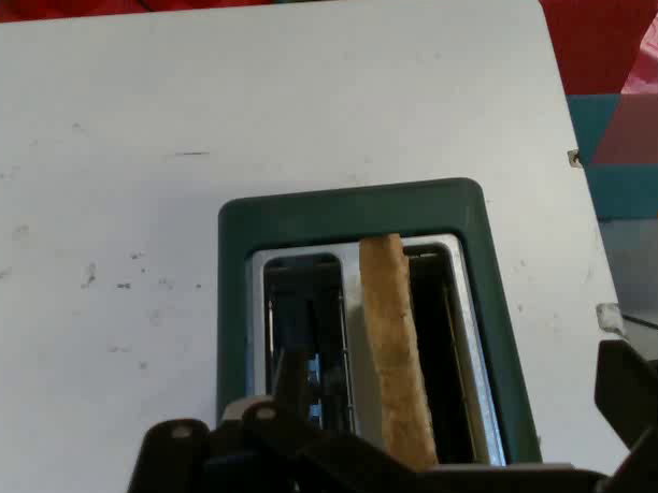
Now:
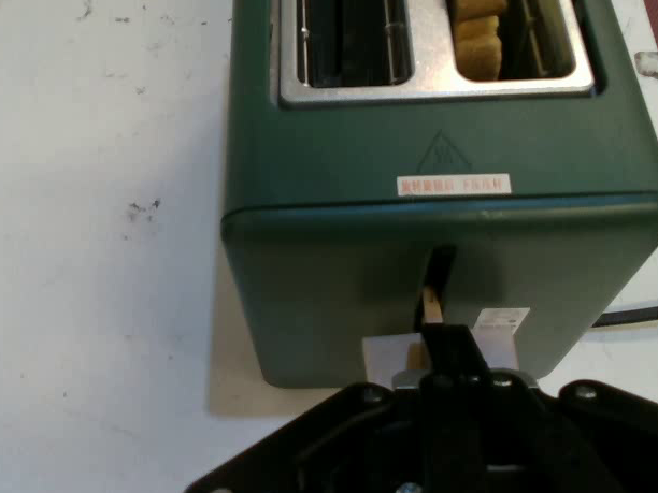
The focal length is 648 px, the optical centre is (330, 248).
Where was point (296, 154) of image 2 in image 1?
out of view
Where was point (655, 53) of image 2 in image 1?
[615, 304]
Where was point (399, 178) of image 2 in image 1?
out of view
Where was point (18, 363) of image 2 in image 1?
out of view
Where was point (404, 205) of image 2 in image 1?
out of view
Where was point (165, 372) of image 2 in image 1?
out of view
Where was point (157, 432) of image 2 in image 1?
out of view
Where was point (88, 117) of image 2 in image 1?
[94, 397]
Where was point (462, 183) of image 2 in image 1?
out of view
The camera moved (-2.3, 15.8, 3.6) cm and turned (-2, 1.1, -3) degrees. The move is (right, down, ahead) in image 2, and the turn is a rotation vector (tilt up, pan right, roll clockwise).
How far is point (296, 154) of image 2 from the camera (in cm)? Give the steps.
Match in image 1: out of view, so can't triangulate
Depth by eye: about 18.4 cm
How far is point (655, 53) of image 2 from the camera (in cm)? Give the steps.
Match in image 1: (615, 304)
Lens distortion: small
Corrected for the turn = (615, 304) rotated by (2, -1.1, 3) degrees = (597, 295)
Disparity in y = 295 - 53 = 242 px
Pixels from centre = 295 - 248 = 47 px
Depth = (focal length * move down - pixels from centre * move ahead) / disparity = (648 * 15.8 - 47 * 3.6) / 242 = (10238.4 - 169.2) / 242 = 10069.2 / 242 = 41.6 cm
